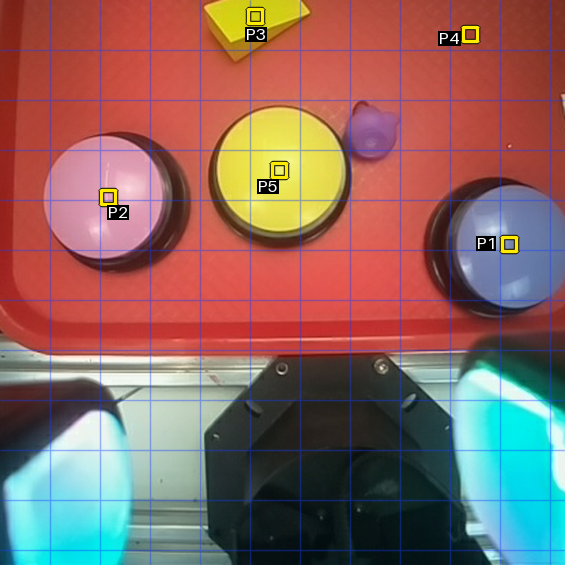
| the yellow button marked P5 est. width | 7.7 centimetres. |
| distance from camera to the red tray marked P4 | 29.2 centimetres. |
